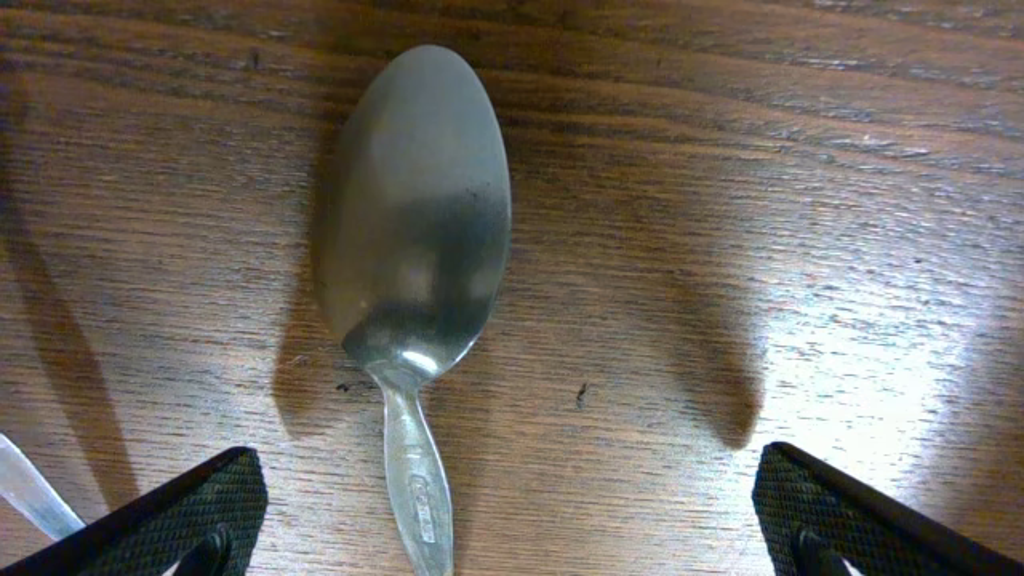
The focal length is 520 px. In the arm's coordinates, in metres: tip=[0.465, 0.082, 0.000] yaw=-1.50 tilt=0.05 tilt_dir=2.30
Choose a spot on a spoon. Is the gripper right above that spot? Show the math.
Spoon: pixel (413, 218)
Spot straight below the gripper: (510, 443)
Offset right in the image ≈ -0.014 m
Offset up in the image ≈ 0.049 m
Image right, in the arm's axes = (cos(yaw), sin(yaw)) = (cos(-1.50), sin(-1.50)) = (0.071, -0.997)
Image up, in the arm's axes = (-sin(yaw), cos(yaw)) = (0.997, 0.071)
Move = offset right × image right + offset up × image up = -0.014 × (0.071, -0.997) + 0.049 × (0.997, 0.071) = (0.048, 0.017) m
Goal = tip + move = (0.465, 0.082) + (0.048, 0.017) = (0.513, 0.099) m
Distance to move = √(0.048² + 0.017²) = 0.051 m
Lined up (within 0.02 m)? 0.051 ≥ 0.02, so no
